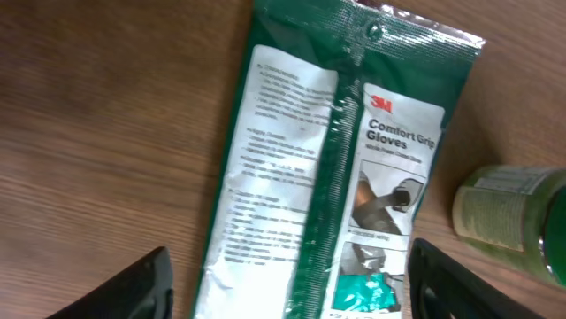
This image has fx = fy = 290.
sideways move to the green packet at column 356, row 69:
4.4cm to the right
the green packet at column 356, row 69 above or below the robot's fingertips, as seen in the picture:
Above
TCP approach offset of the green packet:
10.8cm
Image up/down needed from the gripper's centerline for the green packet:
Up
